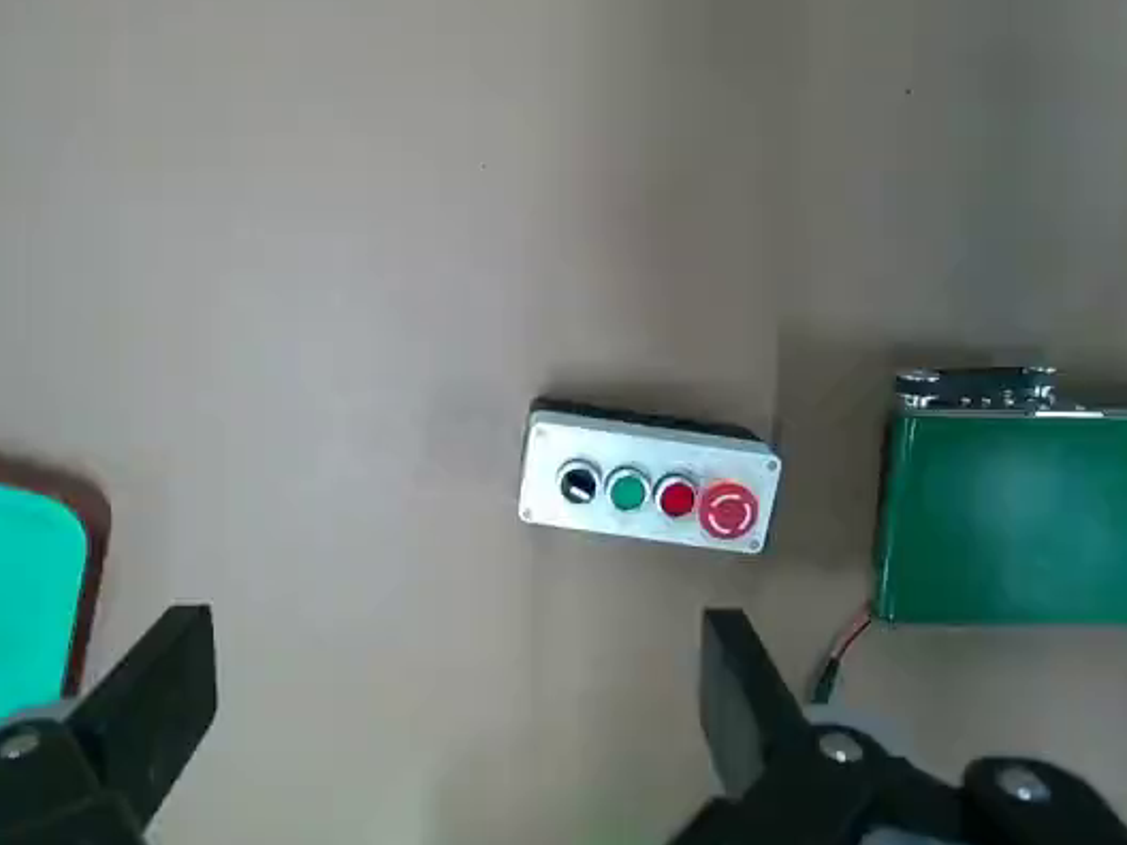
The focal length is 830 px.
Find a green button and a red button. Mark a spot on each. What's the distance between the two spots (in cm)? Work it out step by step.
Green button: at (628, 489), depth ≈ 54.9 cm
Red button: at (728, 511), depth ≈ 54.3 cm
Gap in the image plane ≈ 6.6 cm
Depth gap = 54.9 − 54.3 = 0.6 cm
Straight-line distance = √(gap in the image plane² + depth gap²) = √(6.6² + 0.6²) = 6.6 cm
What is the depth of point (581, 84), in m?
0.57
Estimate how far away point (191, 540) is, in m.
0.64
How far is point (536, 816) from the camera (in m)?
0.68
